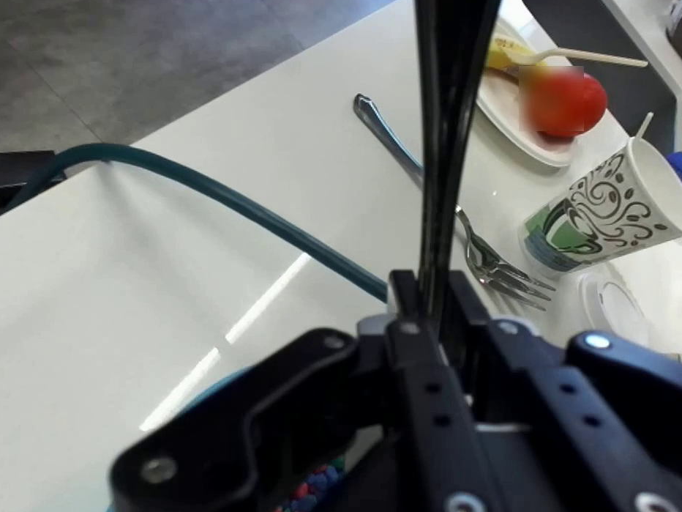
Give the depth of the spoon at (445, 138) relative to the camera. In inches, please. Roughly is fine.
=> 5 inches, roughly.
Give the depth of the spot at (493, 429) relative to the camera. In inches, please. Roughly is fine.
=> 4 inches, roughly.
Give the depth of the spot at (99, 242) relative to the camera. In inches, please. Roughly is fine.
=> 10 inches, roughly.
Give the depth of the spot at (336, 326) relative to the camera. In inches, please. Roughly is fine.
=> 12 inches, roughly.
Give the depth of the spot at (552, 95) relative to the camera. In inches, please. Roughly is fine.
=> 23 inches, roughly.
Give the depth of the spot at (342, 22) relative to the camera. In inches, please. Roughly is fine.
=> 83 inches, roughly.
